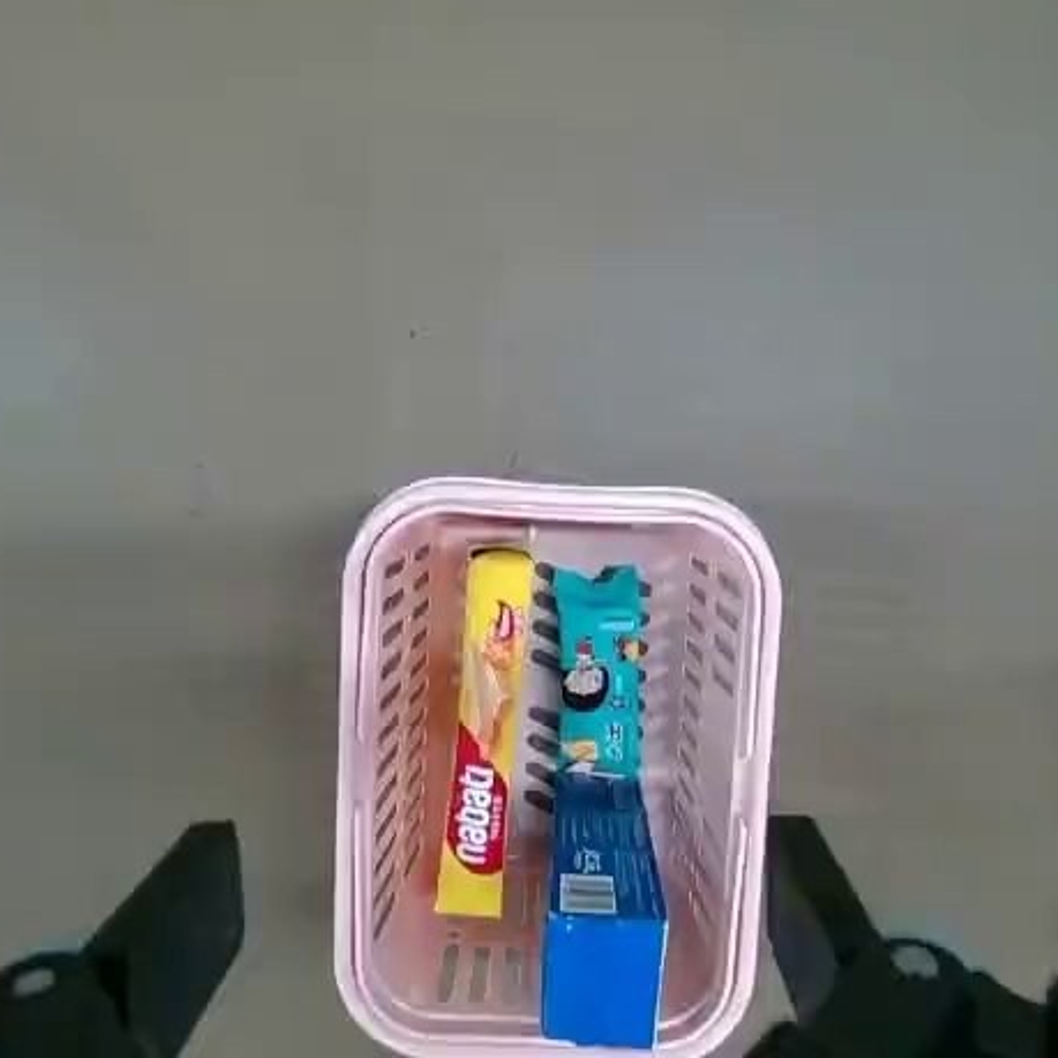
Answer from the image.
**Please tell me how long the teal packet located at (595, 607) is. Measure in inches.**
Around 4.6 inches, longest side.

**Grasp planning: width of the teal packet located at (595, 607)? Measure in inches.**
Something like 1.7 inches.

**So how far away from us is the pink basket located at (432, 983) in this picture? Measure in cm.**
It's roughly 45.7 centimetres from the lens.

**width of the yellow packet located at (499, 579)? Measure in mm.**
Approximately 30 millimetres.

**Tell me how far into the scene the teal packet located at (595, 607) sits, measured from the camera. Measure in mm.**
It's 525 millimetres away.

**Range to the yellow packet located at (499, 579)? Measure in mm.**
Maybe 460 millimetres.

